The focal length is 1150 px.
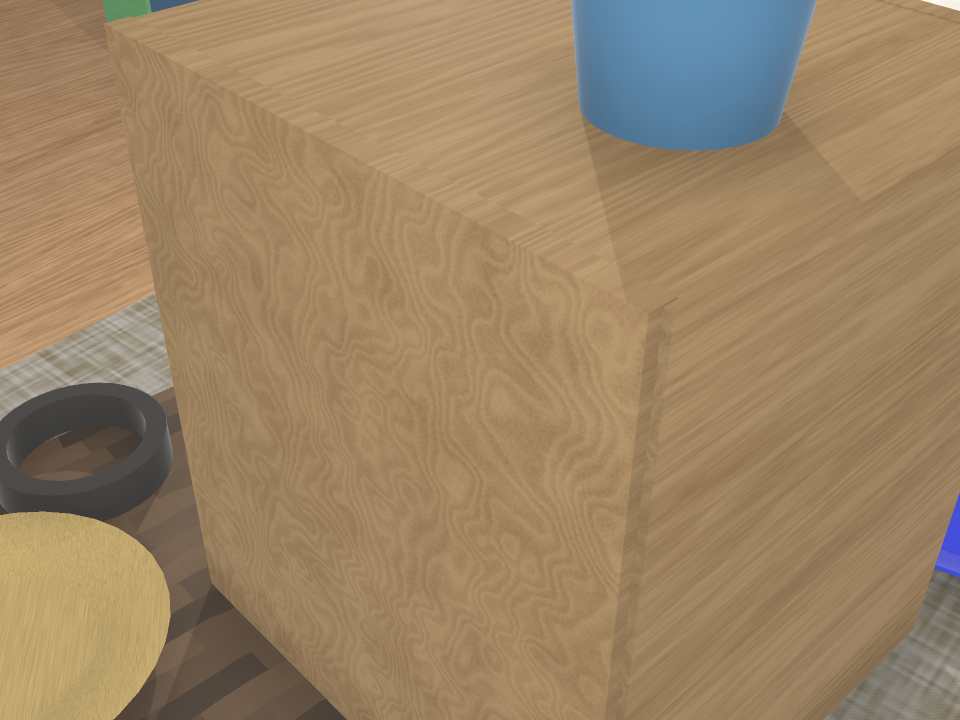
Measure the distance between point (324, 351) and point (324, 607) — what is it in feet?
0.477

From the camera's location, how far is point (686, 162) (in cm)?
33.3

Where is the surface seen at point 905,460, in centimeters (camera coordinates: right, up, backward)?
(16.3, -3.9, -44.2)

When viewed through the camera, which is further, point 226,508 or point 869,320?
point 226,508

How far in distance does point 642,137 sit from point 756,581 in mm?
154

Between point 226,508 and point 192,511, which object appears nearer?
point 226,508

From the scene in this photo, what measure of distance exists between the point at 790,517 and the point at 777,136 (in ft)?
0.411

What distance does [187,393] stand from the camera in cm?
51.0

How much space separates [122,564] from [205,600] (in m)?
0.047

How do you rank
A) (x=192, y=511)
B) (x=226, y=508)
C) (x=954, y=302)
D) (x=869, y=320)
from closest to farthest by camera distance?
(x=869, y=320) < (x=954, y=302) < (x=226, y=508) < (x=192, y=511)

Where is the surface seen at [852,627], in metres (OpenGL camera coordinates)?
(0.159, -0.115, -0.494)

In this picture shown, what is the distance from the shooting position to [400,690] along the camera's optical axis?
46.8 cm

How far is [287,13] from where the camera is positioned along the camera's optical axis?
0.432 meters

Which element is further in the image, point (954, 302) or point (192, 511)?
point (192, 511)

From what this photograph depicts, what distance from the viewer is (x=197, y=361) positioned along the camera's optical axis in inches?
19.14

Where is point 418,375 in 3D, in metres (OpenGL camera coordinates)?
(-0.019, -0.005, -0.357)

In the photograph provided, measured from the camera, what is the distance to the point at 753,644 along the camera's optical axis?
0.413m

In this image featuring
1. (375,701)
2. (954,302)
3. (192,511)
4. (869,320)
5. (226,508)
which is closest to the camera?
(869,320)

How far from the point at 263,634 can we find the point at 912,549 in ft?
1.006

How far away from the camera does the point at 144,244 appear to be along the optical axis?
2125 mm

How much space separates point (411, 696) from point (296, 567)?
0.078 m

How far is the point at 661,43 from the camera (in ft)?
1.044

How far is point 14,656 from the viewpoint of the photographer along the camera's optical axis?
0.551m
